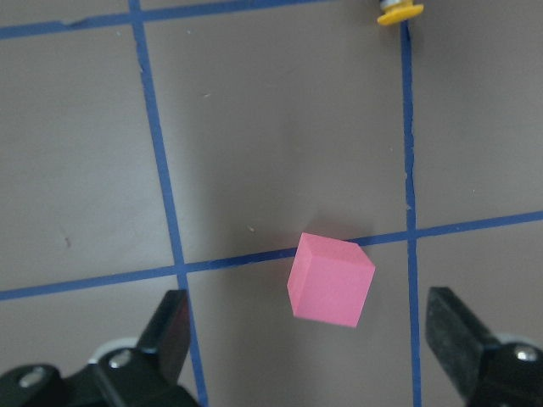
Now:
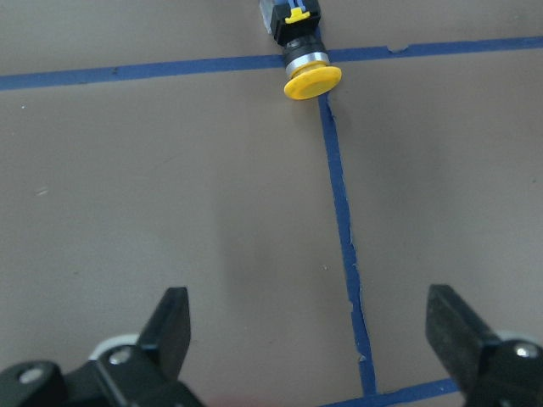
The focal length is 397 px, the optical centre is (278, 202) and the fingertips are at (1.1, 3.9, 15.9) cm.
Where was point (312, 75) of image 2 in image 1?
[401, 13]
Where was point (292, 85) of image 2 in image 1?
[384, 18]
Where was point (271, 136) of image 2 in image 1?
[362, 54]
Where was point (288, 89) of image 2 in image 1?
[381, 20]
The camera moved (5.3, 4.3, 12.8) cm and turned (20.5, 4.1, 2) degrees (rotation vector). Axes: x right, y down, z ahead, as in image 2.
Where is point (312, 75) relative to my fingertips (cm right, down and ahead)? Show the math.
Match in image 1: (401, 13)
Lens distortion: small
Without the rotation = (401, 13) rotated by (-20.5, -4.1, -2) degrees = (357, 166)
Parallax in y = 166 - 75 = 91 px
Pixels from centre = 166 - 202 = -36 px
Depth = (focal length · move down - pixels from centre · move ahead) / parallax = (397 · 4.3 - (-36) · 12.8) / 91 = (1707.1 - (-460.8)) / 91 = 2167.9 / 91 = 23.8 cm
Right of the camera = (x - centre x) · depth / focal length = (312 - 278) · 23.8 / 397 = 2.0 cm
Down from the camera = (y - centre y) · depth / focal length = (75 - 202) · 23.8 / 397 = -7.6 cm
Offset = (right, down, depth) - fingertips = (2.0, -7.6, 23.8) - (1.1, 3.9, 15.9) = (0.9, -11.5, 7.9) cm
If I closed now, would that point be between the fingertips? no
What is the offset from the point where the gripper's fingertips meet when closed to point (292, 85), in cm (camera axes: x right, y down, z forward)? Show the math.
Match in image 1: (384, 18)
Lens distortion: small
Without the rotation = (384, 18) rotated by (-20.5, -4.1, -2) degrees = (342, 171)
Parallax in y = 171 - 85 = 86 px
Pixels from centre = 171 - 202 = -31 px
Depth = (focal length · move down - pixels from centre · move ahead) / parallax = (397 · 4.3 - (-31) · 12.8) / 86 = (1707.1 - (-396.8)) / 86 = 2103.9 / 86 = 24.5 cm
Right of the camera = (x - centre x) · depth / focal length = (292 - 278) · 24.5 / 397 = 0.9 cm
Down from the camera = (y - centre y) · depth / focal length = (85 - 202) · 24.5 / 397 = -7.2 cm
Offset = (right, down, depth) - fingertips = (0.9, -7.2, 24.5) - (1.1, 3.9, 15.9) = (-0.2, -11.1, 8.6) cm
If I closed now, would that point be between the fingertips? no
